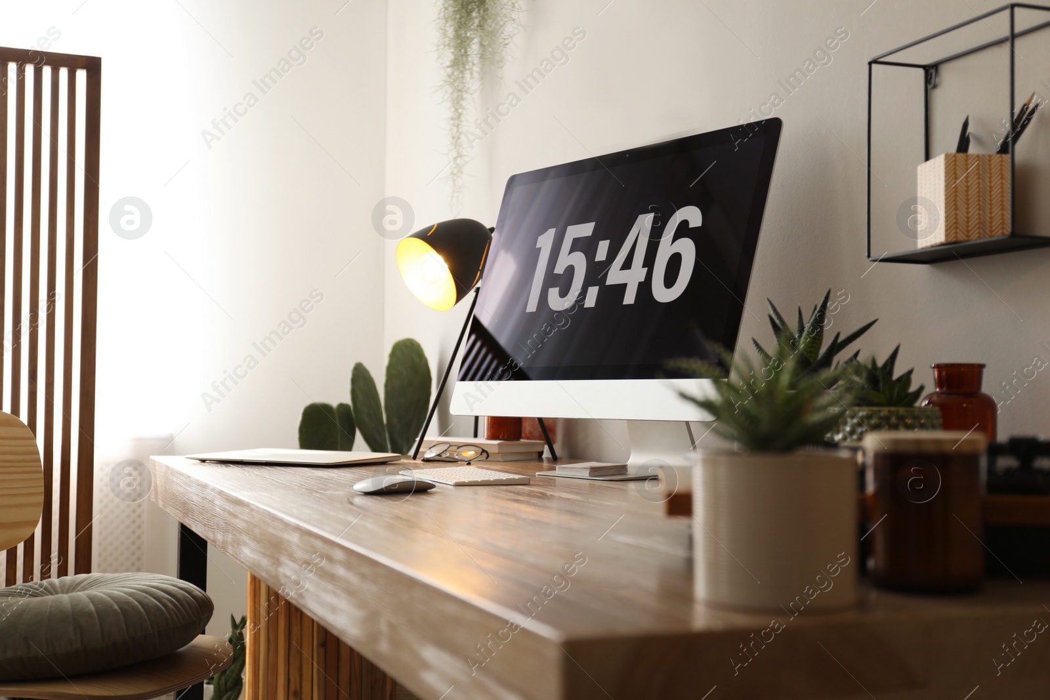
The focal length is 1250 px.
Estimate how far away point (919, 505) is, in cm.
109.7
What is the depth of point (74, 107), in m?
3.197
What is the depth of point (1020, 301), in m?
1.464
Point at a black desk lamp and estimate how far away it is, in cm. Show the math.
Pixel: (447, 281)
Endpoints: (418, 456), (441, 222)
Size in pixels = √((441 − 418)² + (456 − 222)²) = 235 px
True size ≈ 44.3 cm
Distance = focal length × true size / size in pixels = 1250 × 44.3 / 235 = 235.6 cm
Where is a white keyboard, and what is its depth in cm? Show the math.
Pixel: (465, 477)
Endpoints: (401, 472), (529, 479)
Size in pixels = √((529 − 401)² + (479 − 472)²) = 128 px
True size ≈ 18.0 cm
Distance = focal length × true size / size in pixels = 1250 × 18.0 / 128 = 175.8 cm
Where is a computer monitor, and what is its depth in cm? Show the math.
Pixel: (617, 279)
Endpoints: (470, 414), (778, 125)
Size in pixels = √((778 − 470)² + (414 − 125)²) = 422 px
True size ≈ 61.7 cm
Distance = focal length × true size / size in pixels = 1250 × 61.7 / 422 = 182.8 cm
